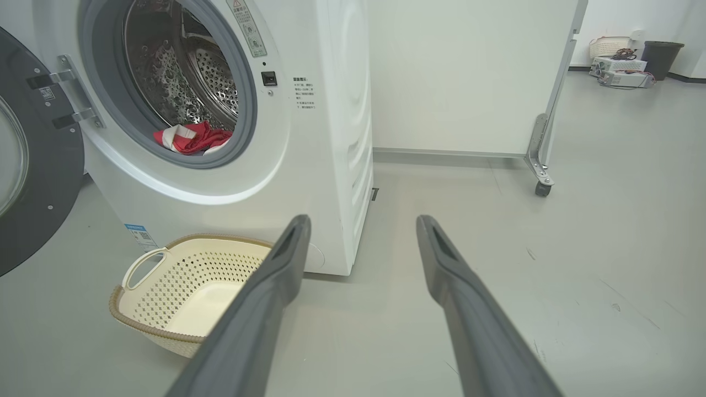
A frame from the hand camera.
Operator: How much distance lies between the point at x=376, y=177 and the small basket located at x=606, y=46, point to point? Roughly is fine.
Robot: 262cm or so.
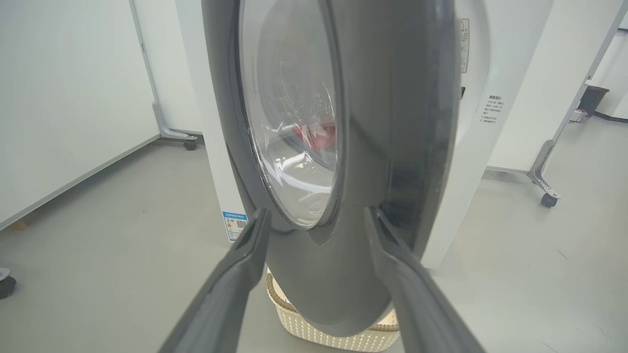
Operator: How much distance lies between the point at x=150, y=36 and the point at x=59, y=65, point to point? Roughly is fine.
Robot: 37cm or so.
